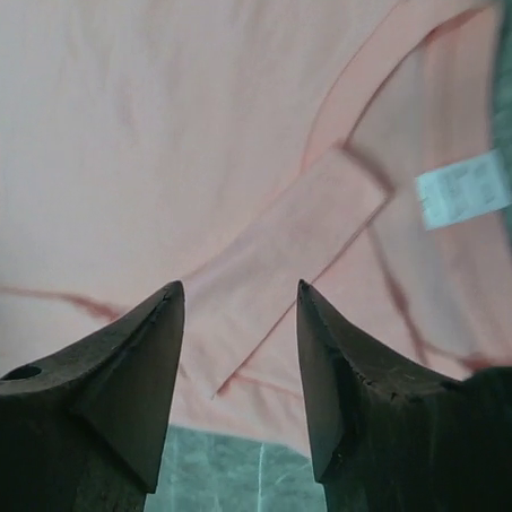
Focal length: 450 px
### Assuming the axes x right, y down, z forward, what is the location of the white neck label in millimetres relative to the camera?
[90, -20, 196]

